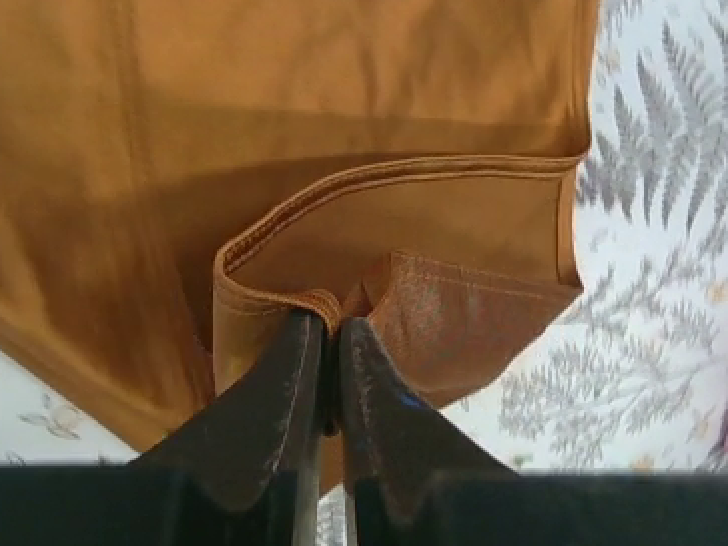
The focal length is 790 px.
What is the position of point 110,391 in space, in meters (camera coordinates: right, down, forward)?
(-0.079, 0.037, 0.244)

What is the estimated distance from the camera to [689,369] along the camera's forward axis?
405mm

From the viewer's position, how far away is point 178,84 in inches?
9.27

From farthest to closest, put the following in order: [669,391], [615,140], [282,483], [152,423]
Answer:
1. [669,391]
2. [615,140]
3. [152,423]
4. [282,483]

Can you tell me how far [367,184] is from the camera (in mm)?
272

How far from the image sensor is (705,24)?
0.35 meters

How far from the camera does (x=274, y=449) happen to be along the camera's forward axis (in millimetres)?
83

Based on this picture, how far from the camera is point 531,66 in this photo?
30.3 centimetres

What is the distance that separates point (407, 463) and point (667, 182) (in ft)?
1.05

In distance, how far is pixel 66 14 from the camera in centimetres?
21.4

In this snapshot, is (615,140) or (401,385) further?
(615,140)

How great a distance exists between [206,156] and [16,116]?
58 millimetres

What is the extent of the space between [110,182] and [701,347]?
0.31 metres

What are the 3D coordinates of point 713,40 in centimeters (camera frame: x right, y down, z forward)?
(15.9, -10.6, 35.6)

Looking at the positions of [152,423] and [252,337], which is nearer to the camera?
[252,337]

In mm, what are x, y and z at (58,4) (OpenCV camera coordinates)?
(-86, -75, 213)

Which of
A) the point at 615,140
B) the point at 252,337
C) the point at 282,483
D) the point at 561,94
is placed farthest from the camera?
the point at 615,140

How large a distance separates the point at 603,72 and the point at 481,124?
0.07 metres

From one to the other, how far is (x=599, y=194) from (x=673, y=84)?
0.06m

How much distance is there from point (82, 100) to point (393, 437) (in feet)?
0.57

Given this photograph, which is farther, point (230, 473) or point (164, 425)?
point (164, 425)

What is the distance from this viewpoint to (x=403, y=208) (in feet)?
0.93

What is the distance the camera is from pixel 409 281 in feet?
0.88
